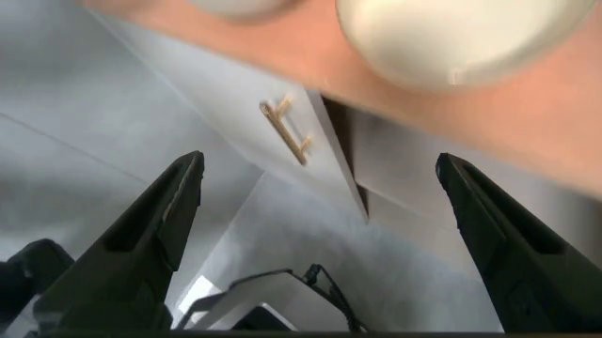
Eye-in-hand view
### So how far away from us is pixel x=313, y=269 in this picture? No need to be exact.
roughly 89 cm

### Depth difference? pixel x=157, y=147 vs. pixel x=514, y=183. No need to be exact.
roughly 20 cm

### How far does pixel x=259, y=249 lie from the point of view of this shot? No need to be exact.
roughly 104 cm

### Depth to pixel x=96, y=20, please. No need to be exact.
roughly 47 cm

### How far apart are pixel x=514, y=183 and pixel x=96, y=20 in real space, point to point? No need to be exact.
roughly 69 cm

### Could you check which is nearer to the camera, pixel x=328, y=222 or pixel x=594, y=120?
pixel x=594, y=120

